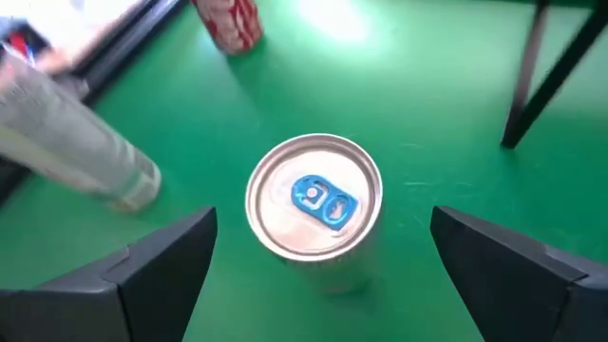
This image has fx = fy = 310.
in-plane offset from the tool axis to the dark shelf leg at (545, 91) - 141 mm right, 35 mm up
fingertip approach distance the dark shelf leg at (545, 91) - 100 mm
